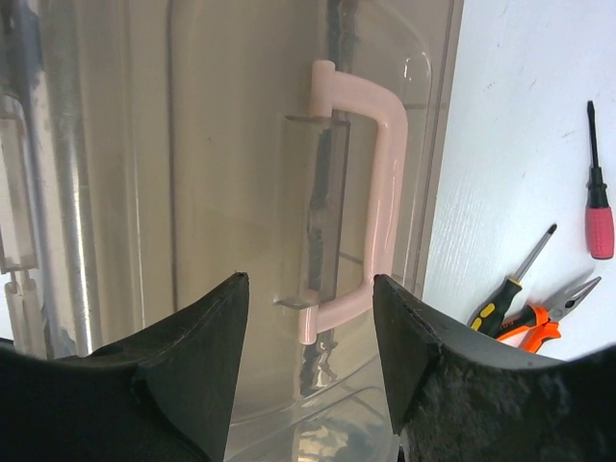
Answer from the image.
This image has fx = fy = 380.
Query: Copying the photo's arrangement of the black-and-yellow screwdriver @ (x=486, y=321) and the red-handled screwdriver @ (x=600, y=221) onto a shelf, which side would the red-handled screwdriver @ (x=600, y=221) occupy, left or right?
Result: right
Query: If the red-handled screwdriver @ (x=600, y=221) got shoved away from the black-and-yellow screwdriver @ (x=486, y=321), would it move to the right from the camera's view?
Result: yes
